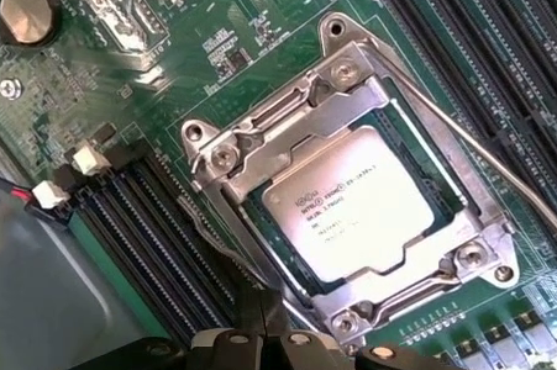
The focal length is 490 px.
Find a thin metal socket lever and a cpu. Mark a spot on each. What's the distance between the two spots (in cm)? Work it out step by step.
Thin metal socket lever: at (518, 183), depth: about 13.9 cm
Cpu: at (351, 206), depth: about 15.3 cm
Gap across the image: about 4.5 cm
Depth gap = 15.3 - 13.9 = 1.4 cm
Distance = sqrt(gap across the image^2 + depth gap^2) = sqrt(4.5^2 + 1.4^2) = 4.7 cm
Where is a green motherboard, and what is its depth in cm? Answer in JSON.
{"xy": [235, 21], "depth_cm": 15.5}
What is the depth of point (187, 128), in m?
0.166
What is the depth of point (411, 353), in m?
0.101
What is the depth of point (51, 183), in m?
0.163
